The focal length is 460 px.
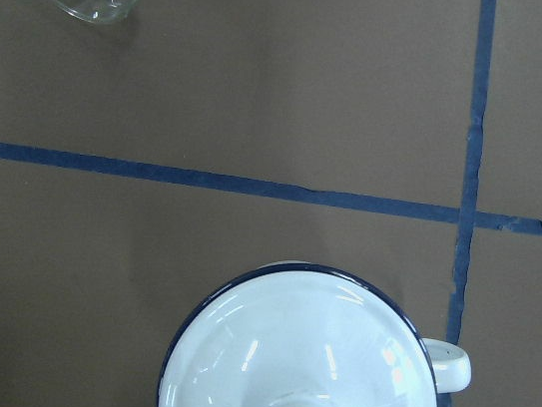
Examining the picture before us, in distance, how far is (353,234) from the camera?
11.06 inches

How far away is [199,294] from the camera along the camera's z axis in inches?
11.10

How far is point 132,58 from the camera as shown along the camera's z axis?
28.9 centimetres

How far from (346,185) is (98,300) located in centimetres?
16.6

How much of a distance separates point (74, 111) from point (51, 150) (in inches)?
1.09

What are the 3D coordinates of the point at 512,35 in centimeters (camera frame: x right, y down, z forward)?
(15.1, -10.5, 28.3)

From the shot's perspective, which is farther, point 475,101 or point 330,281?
point 475,101

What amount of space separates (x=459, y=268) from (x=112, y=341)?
21.4 cm

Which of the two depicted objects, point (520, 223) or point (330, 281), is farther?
point (520, 223)

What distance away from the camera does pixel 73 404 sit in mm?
282

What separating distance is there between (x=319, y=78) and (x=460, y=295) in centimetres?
15.9

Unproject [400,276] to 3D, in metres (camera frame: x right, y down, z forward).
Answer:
(0.079, 0.045, 0.279)

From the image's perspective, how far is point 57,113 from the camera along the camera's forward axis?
288 mm

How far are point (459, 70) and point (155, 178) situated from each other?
7.85 inches

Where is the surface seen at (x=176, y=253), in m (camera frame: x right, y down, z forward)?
(-0.057, 0.031, 0.283)

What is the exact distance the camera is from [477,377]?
0.276 m

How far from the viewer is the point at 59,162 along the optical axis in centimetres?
28.7

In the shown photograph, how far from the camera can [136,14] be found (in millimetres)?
290

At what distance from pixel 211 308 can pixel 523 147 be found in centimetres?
21.9

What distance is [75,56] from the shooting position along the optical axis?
0.290 metres
